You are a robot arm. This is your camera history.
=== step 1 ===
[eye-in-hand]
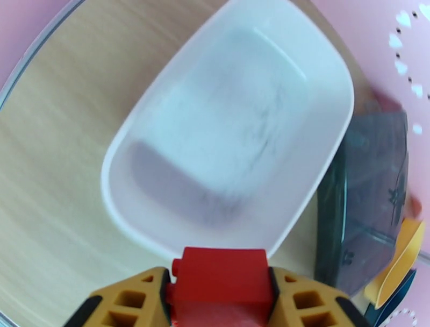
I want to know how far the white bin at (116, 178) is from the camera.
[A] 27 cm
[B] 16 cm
[B] 16 cm
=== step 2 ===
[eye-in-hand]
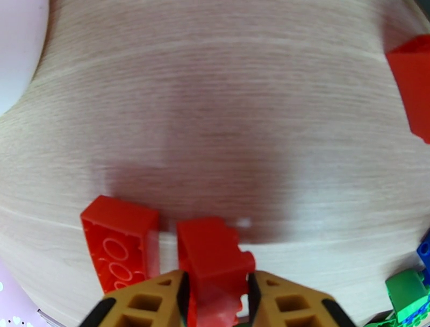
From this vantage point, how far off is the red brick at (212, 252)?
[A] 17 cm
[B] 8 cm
[B] 8 cm
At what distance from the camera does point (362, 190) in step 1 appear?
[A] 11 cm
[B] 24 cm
[B] 24 cm
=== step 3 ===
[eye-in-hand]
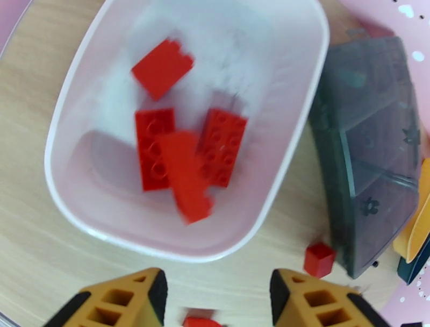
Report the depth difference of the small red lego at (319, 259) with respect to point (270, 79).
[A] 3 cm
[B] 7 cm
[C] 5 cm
[C] 5 cm
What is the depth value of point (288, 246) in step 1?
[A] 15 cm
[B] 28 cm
[B] 28 cm
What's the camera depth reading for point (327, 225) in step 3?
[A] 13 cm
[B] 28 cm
[B] 28 cm
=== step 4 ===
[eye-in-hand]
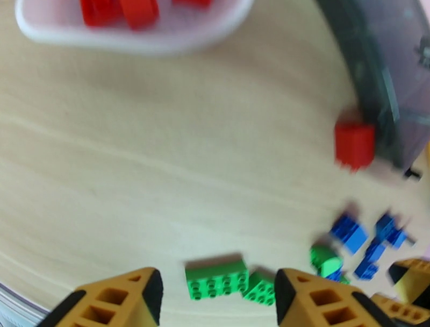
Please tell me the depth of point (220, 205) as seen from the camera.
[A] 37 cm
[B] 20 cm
[B] 20 cm
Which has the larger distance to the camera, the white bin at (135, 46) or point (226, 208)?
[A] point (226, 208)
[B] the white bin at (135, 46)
[A] point (226, 208)
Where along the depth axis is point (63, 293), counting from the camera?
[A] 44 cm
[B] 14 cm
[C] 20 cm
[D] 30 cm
[C] 20 cm
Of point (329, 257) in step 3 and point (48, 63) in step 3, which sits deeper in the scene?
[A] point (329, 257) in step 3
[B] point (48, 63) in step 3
[A] point (329, 257) in step 3
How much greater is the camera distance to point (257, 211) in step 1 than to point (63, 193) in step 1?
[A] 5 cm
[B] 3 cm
[A] 5 cm
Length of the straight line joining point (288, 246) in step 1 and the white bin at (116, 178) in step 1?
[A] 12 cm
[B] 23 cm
[B] 23 cm
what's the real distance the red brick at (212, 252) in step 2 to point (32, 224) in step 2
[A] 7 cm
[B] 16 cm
[B] 16 cm
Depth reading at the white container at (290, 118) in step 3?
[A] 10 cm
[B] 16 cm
[B] 16 cm
